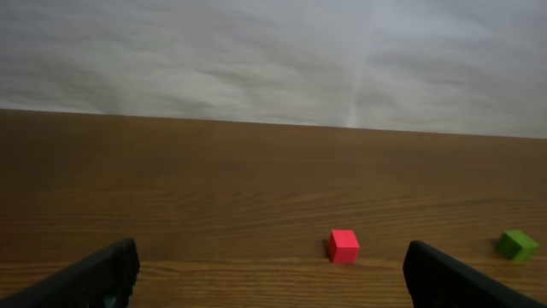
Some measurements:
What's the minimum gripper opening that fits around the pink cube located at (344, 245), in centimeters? Roughly 3.4 cm
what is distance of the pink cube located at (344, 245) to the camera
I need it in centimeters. Roughly 30.4 cm
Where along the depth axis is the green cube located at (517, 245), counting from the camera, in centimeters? Roughly 33.8 cm
